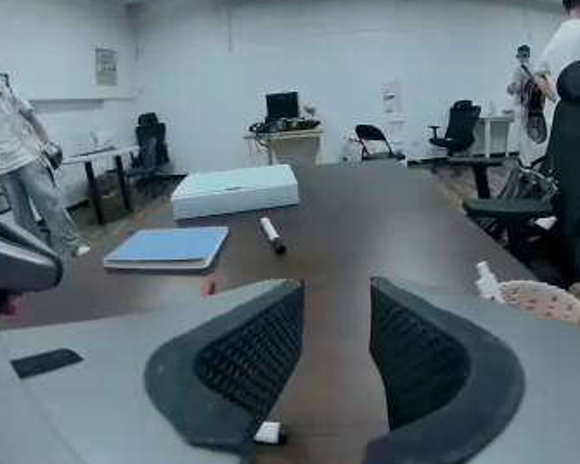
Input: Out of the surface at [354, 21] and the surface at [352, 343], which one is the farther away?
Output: surface at [354, 21]
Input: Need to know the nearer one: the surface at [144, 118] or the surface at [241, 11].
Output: surface at [241, 11]
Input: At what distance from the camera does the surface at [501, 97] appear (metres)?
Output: 2.89
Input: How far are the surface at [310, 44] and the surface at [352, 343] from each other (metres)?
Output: 3.97
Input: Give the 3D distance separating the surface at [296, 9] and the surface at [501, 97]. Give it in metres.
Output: 3.55
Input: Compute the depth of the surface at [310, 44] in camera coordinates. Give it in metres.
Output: 3.11
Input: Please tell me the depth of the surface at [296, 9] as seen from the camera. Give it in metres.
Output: 2.91
